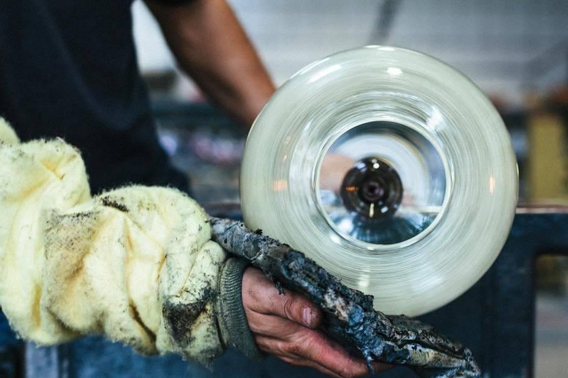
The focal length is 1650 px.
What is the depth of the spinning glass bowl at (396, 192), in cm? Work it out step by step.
Opposite edges: (271, 98), (503, 246)
True size ≈ 23.4 cm
Apparent size = √((503 − 271)² + (246 − 98)²) = 275 px
Depth = focal length × true size ÷ apparent size = 1650 × 23.4 ÷ 275 = 140.4 cm
